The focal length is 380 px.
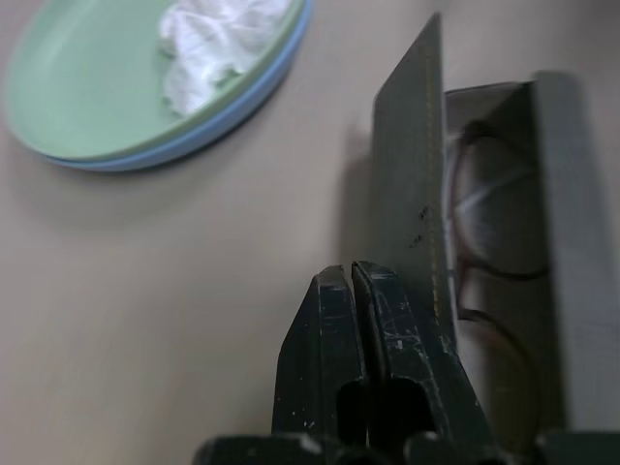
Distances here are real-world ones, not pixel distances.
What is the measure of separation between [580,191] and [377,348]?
84 millimetres

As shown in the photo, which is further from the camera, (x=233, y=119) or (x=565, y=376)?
(x=233, y=119)

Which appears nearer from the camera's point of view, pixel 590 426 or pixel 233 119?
pixel 590 426

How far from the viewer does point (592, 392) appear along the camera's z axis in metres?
0.091

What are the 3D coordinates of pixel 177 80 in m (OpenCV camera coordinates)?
(-0.072, -0.084, 0.208)

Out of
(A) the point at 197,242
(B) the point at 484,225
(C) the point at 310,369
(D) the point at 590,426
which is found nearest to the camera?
(C) the point at 310,369

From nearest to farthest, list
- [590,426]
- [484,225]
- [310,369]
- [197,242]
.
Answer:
1. [310,369]
2. [590,426]
3. [484,225]
4. [197,242]

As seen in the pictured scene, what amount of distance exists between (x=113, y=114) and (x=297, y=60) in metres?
0.113

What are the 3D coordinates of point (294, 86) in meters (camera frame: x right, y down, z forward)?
(-0.008, -0.073, 0.187)

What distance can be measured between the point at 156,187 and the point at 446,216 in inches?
5.93

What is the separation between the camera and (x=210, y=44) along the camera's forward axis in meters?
0.210

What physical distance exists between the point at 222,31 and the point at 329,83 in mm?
76

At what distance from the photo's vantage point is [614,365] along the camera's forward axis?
0.300ft

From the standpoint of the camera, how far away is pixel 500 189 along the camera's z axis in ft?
0.431

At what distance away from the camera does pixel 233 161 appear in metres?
0.183

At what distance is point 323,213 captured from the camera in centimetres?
16.1

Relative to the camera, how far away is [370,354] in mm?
68

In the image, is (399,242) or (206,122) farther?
(206,122)

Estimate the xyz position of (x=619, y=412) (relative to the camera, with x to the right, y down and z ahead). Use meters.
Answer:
(0.072, 0.042, 0.088)

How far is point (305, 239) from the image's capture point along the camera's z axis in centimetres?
15.9

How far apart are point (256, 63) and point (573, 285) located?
0.494 ft

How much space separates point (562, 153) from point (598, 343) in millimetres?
55

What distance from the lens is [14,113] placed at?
22.1 cm
